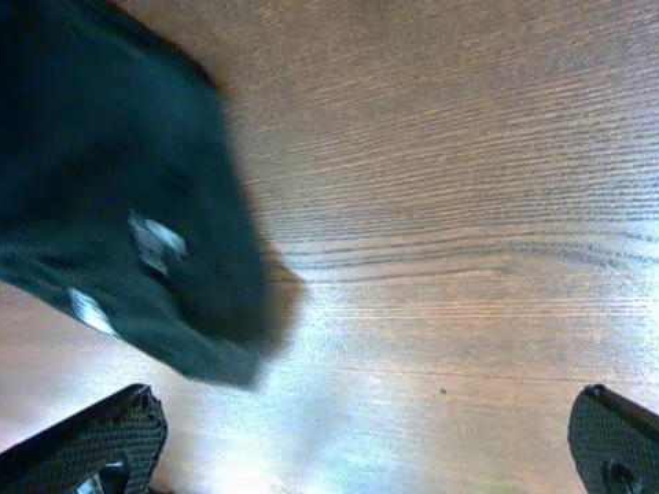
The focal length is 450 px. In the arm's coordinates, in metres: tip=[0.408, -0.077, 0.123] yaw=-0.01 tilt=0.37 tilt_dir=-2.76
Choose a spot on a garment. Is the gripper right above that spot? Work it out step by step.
Garment: at (81, 179)
Where the gripper would land: (465, 176)
Error right in the image ≈ -0.234 m
Error up in the image ≈ -0.033 m
Image right, in the arm's axes = (cos(yaw), sin(yaw)) = (cos(-0.01), sin(-0.01)) = (1.000, -0.010)
Image up, in the arm's axes = (-sin(yaw), cos(yaw)) = (0.010, 1.000)
Move = error right × image right + error up × image up = -0.234 × (1.000, -0.010) + (-0.033) × (0.010, 1.000) = (-0.234, -0.031) m
Goal = tip + move = (0.408, -0.077) + (-0.234, -0.031) = (0.174, -0.108) m
Length of the move = √((-0.234)² + (-0.031)²) = 0.236 m
Lined up (within 0.02 m)? 0.236 ≥ 0.02, so no
